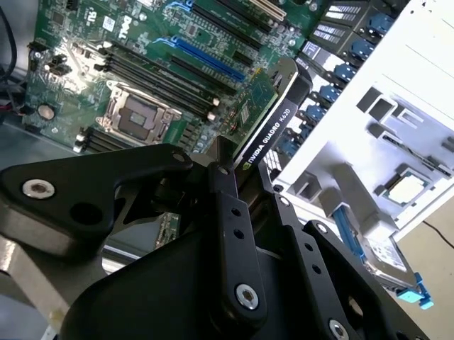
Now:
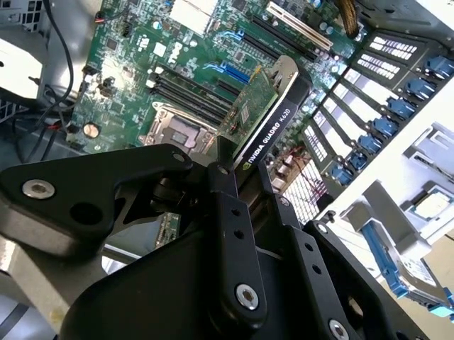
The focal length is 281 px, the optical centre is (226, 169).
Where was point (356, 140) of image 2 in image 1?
[304, 110]
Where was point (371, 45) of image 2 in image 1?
[326, 15]
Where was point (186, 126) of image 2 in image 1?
[144, 106]
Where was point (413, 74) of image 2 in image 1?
[357, 35]
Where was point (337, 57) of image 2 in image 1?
[293, 29]
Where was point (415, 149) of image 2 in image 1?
[382, 128]
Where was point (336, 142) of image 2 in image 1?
hidden
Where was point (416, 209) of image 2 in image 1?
[390, 193]
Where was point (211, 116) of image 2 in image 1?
[168, 95]
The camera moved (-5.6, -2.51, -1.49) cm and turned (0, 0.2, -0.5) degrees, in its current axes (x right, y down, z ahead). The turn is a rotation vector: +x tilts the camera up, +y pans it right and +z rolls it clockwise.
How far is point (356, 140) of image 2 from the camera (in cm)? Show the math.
Same point in image 1: (304, 110)
Lens distortion: small
With the camera's turn undone = (304, 110) rotated by (0, -0.2, 0.5) degrees = (303, 111)
Parallax in x = 303 - 356 = -53 px
Pixels from centre = 303 - 226 = 77 px
Depth = (focal length * move right - pixels from centre * move ahead) / parallax = (281 * (-5.6) - 77 * (-1.49)) / (-53) = (-1573.6 - (-114.73)) / (-53) = -1458.87 / (-53) = 27.5 cm
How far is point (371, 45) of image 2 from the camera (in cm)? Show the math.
Same point in image 1: (326, 15)
Lens distortion: small
With the camera's turn undone = (326, 15) rotated by (0, -0.2, 0.5) degrees = (326, 16)
Parallax in x = 326 - 371 = -45 px
Pixels from centre = 326 - 226 = 100 px
Depth = (focal length * move right - pixels from centre * move ahead) / parallax = (281 * (-5.6) - 100 * (-1.49)) / (-45) = (-1573.6 - (-149)) / (-45) = -1424.6 / (-45) = 31.7 cm
